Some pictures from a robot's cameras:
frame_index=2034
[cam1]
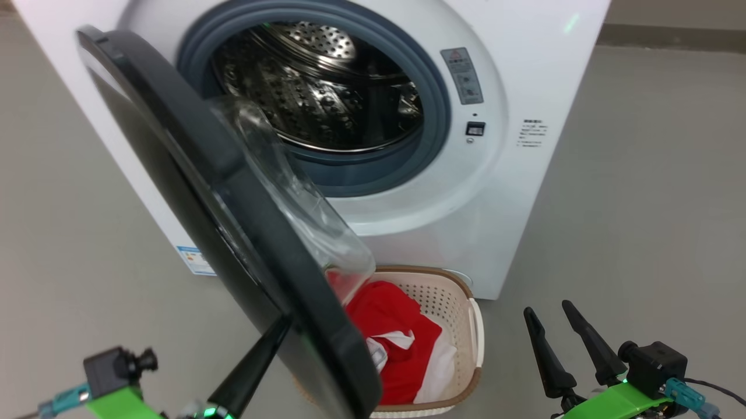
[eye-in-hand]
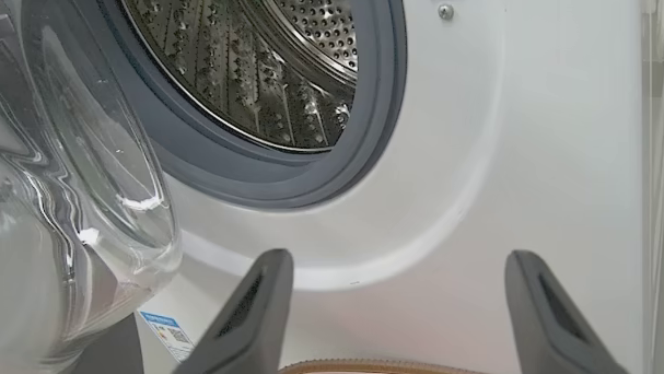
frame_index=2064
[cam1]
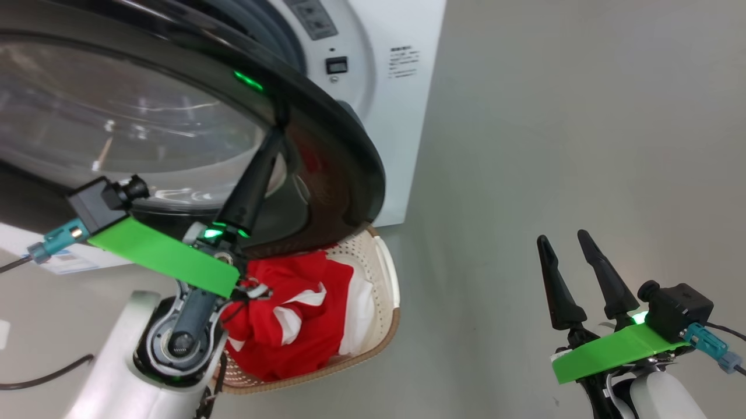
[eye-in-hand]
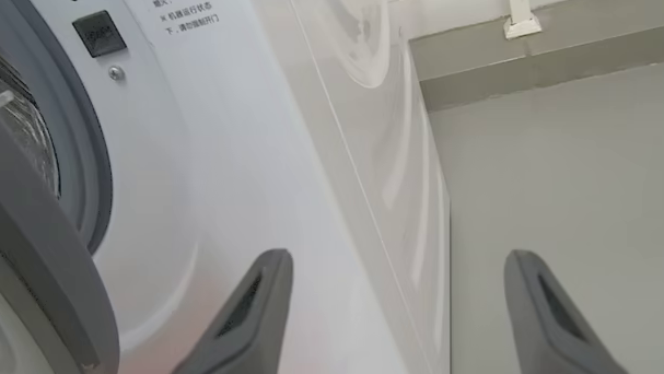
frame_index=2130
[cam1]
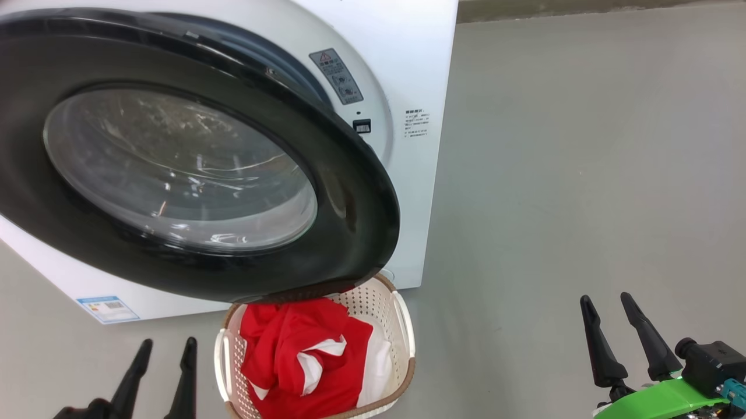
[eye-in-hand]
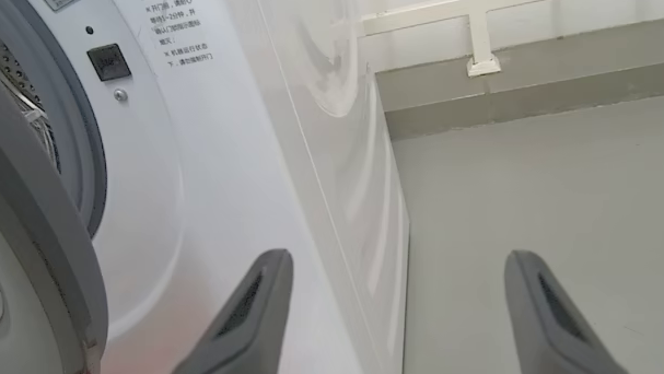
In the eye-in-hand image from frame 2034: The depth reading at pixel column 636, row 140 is 272 millimeters.
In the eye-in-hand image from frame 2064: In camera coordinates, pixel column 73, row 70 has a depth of 327 millimeters.
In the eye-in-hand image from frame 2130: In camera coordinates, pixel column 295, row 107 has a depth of 408 millimeters.
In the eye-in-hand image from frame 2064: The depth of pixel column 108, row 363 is 301 millimeters.
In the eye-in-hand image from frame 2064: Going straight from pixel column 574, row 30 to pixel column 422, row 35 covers 329 millimeters.
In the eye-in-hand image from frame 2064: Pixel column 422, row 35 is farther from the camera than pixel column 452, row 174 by 283 millimeters.
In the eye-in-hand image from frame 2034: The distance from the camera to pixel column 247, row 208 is 503 millimeters.
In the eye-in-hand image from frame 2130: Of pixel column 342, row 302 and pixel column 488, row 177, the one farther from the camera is pixel column 488, row 177.
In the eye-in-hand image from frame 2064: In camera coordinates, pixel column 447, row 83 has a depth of 1063 millimeters.
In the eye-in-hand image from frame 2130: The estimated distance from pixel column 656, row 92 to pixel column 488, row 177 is 412 millimeters.
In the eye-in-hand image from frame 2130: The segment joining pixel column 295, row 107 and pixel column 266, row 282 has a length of 323 millimeters.
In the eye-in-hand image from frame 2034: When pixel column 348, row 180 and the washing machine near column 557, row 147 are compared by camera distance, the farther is pixel column 348, row 180.
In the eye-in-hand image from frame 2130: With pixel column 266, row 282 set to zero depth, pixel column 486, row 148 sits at 967 millimeters.
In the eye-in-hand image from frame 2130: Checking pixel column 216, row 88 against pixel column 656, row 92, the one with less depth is pixel column 216, row 88.
